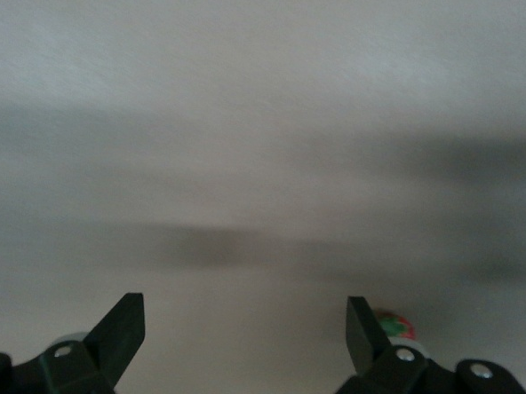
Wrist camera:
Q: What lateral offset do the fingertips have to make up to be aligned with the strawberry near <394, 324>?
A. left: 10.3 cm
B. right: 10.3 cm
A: B. right: 10.3 cm
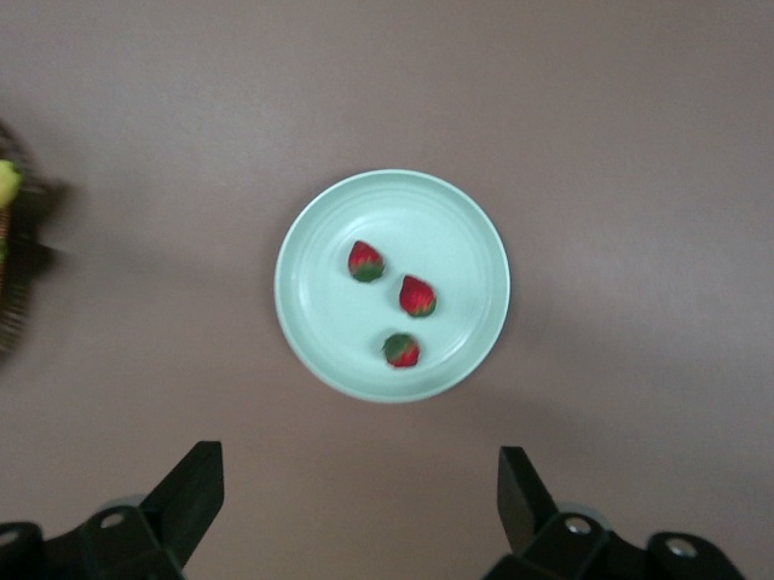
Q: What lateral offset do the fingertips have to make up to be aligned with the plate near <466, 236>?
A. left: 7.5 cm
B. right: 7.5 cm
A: B. right: 7.5 cm
